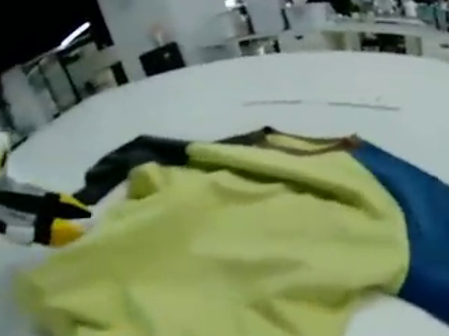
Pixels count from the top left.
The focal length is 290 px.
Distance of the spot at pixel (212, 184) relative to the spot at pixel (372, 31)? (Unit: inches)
A string stretched from the spot at pixel (372, 31) to the spot at pixel (212, 184) would measure 89.7 inches.
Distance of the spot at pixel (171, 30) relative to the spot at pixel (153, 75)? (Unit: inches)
A string stretched from the spot at pixel (153, 75) to the spot at pixel (171, 30) would measure 19.5 inches.
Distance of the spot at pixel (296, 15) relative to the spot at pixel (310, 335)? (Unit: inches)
A string stretched from the spot at pixel (310, 335) to the spot at pixel (296, 15) would measure 98.6 inches.
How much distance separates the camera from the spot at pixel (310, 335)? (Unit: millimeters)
The camera is separated from the spot at pixel (310, 335) by 140 millimeters.
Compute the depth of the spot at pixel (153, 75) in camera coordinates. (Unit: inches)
Measured from the camera, the spot at pixel (153, 75) is 106.0 inches away.
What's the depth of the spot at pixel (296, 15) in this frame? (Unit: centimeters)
The range from the camera to the spot at pixel (296, 15) is 212.8 centimeters.
